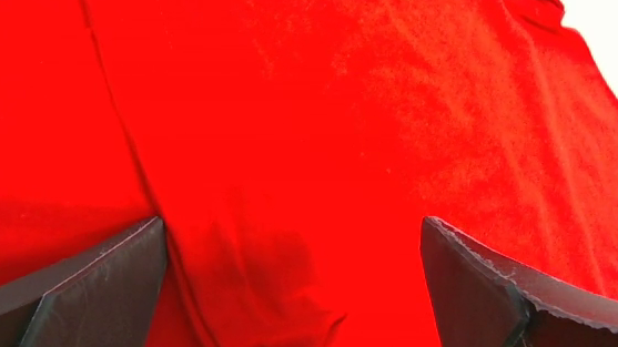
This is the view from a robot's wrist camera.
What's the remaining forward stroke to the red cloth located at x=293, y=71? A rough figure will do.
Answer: 3 in
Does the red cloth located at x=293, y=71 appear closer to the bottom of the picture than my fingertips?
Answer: no
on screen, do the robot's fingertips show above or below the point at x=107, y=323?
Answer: above
